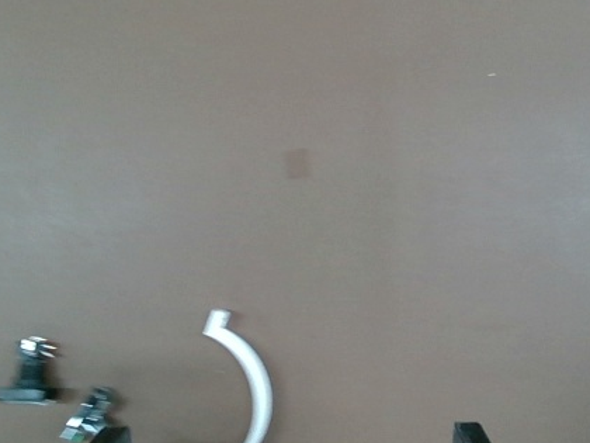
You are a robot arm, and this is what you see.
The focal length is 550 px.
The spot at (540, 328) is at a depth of 51.2 centimetres.
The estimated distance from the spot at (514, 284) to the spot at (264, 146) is 28.5 centimetres.
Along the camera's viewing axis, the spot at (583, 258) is 51.1 centimetres out.
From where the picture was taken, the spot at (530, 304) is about 51.5 centimetres away.
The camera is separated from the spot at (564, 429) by 50.3 centimetres.
